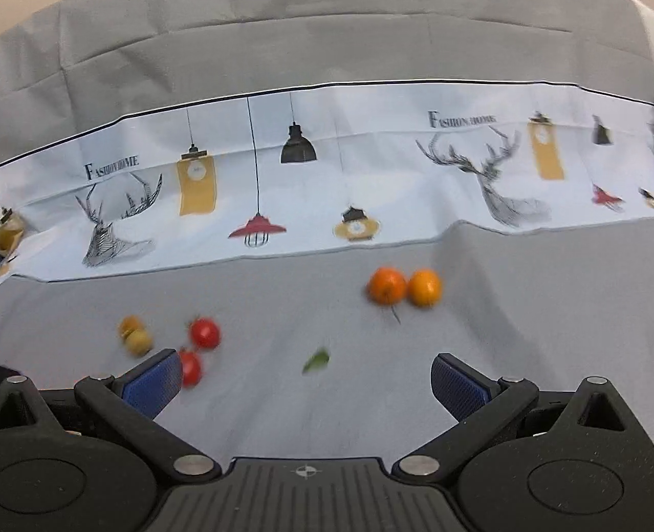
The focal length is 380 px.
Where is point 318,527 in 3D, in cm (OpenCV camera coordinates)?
(-0.1, 3.6, 4.4)

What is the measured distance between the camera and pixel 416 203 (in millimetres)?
546

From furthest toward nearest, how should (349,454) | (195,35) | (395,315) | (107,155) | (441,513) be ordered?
(107,155)
(195,35)
(395,315)
(349,454)
(441,513)

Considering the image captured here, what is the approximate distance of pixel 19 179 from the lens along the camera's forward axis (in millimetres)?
513

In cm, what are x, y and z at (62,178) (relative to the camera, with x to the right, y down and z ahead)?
(-46.7, -15.5, 55.1)

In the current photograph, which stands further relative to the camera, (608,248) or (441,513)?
(608,248)

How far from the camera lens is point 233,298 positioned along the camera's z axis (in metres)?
0.42

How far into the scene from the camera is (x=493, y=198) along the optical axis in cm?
54.8

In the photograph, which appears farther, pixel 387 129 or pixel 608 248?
pixel 387 129

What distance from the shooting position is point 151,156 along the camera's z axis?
55.6 centimetres

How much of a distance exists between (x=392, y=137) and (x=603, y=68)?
21.43 inches

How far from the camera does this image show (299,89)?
22.67 inches

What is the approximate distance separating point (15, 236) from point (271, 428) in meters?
0.60

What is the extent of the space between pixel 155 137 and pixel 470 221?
494 millimetres

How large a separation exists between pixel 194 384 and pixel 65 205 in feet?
1.57

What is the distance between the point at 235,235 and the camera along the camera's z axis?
0.53 meters

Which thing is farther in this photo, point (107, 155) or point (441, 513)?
point (107, 155)

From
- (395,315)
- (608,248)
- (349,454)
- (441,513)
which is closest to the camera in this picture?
(441,513)

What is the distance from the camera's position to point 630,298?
363mm

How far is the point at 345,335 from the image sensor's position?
14.67 inches

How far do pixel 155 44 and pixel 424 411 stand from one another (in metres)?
0.62

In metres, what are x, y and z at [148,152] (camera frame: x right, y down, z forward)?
(-0.286, -0.184, 0.553)

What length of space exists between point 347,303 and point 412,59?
44.8 centimetres
